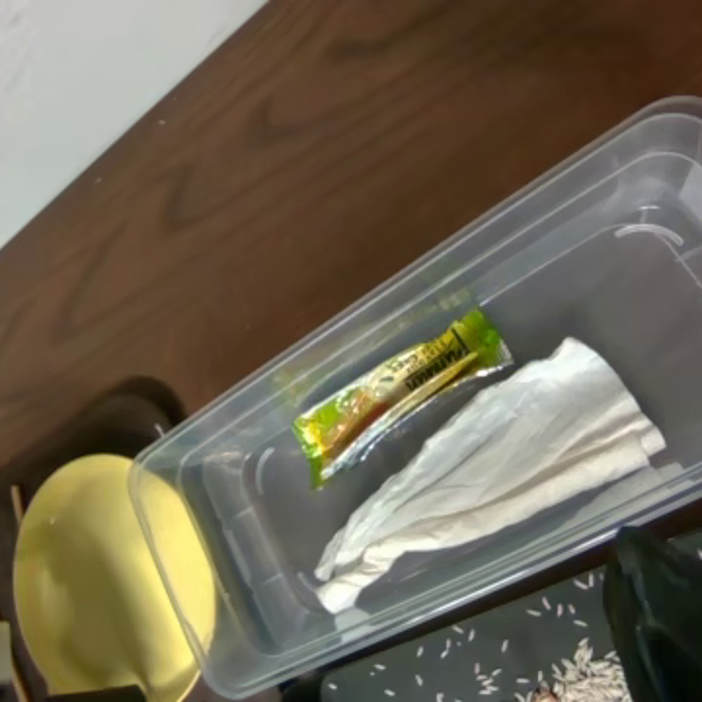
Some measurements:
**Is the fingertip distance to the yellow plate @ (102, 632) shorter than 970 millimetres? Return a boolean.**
True

